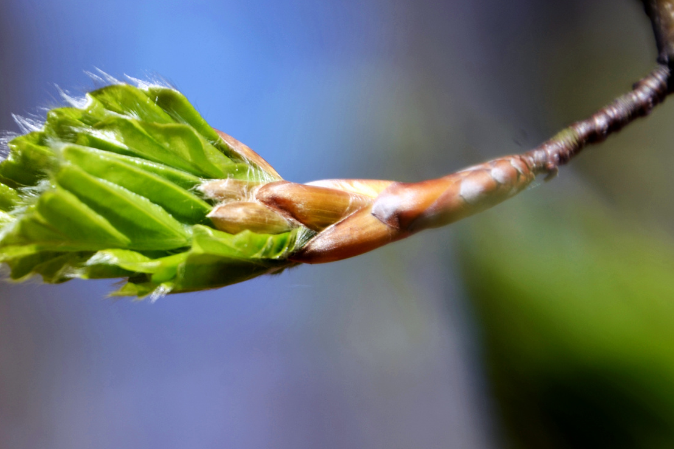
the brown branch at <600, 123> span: 11 millimeters
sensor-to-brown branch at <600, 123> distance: 36 millimeters
